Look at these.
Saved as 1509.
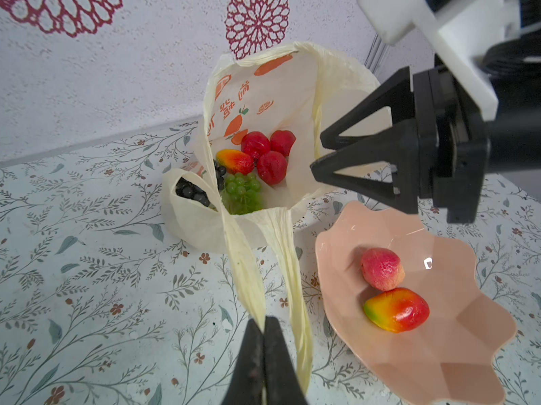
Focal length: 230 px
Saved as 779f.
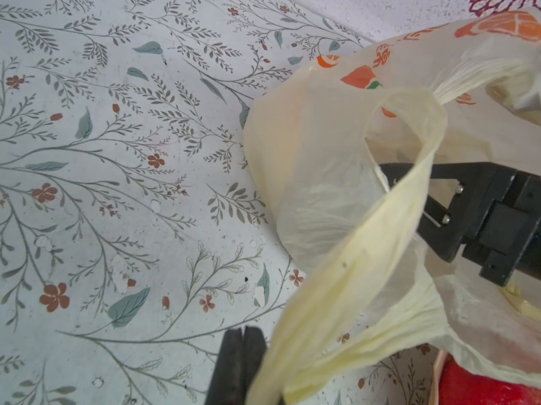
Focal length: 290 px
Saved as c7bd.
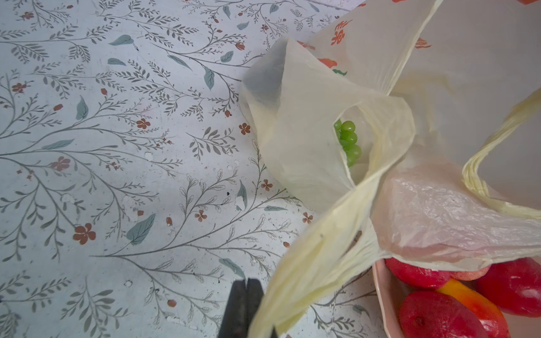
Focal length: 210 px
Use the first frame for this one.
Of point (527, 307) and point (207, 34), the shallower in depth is point (527, 307).
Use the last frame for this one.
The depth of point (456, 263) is 18.1 centimeters.
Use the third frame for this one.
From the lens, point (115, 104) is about 24.1 centimeters away.
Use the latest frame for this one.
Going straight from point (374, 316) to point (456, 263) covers 11.3 centimeters.
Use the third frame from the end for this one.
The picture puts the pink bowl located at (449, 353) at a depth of 29.0 centimeters.
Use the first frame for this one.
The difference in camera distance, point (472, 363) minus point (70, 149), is -17.6 centimeters.
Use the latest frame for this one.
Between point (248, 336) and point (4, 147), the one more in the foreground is point (248, 336).
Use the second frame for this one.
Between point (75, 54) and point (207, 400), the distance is 31.9 centimeters.
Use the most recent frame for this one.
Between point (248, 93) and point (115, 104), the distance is 16.8 centimeters.
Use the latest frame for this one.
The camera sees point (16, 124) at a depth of 19.9 centimeters.
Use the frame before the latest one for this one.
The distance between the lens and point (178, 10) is 33.2 centimeters.
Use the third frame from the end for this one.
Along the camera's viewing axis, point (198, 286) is 32.6 centimeters out.
